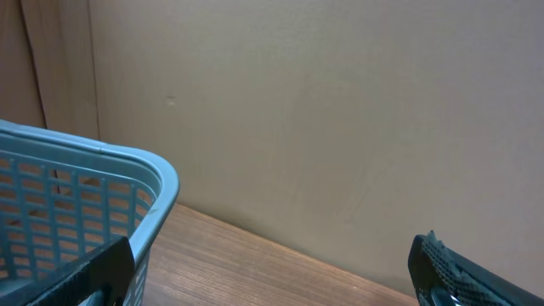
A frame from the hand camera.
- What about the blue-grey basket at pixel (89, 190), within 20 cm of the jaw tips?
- Nope.
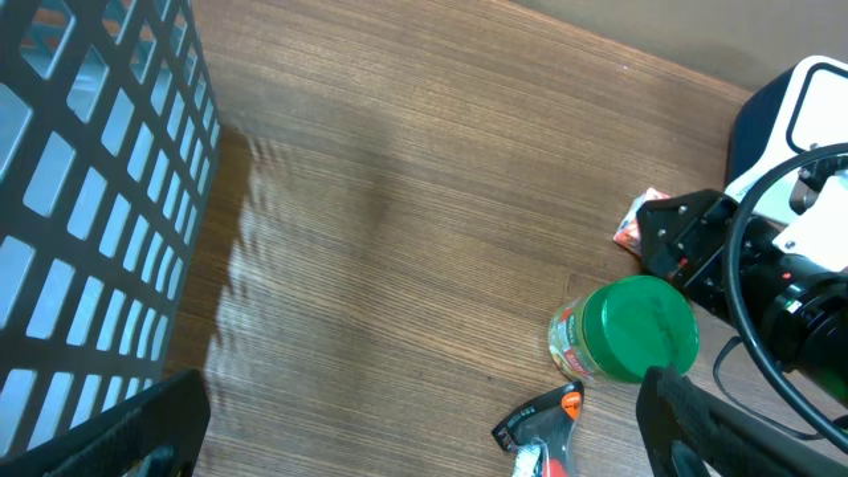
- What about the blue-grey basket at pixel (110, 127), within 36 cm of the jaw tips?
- Yep.
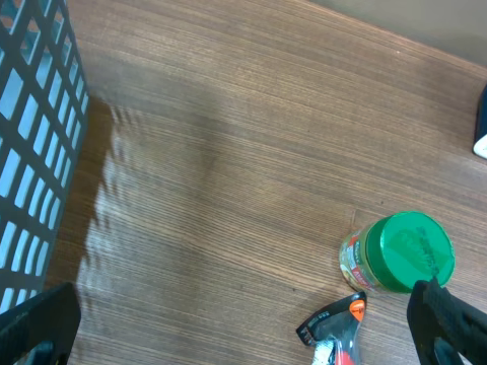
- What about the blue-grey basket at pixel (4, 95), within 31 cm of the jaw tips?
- Yep.
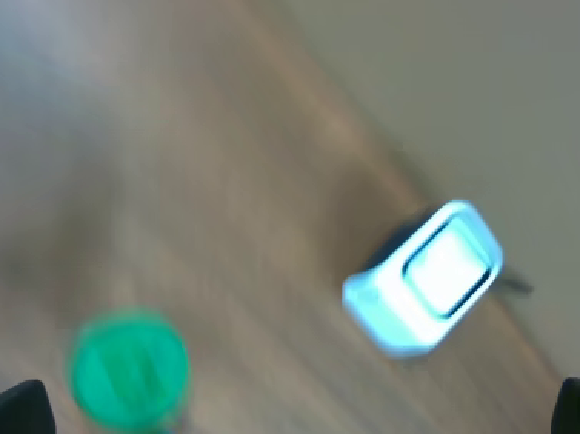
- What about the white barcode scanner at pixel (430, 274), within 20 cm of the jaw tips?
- Nope.
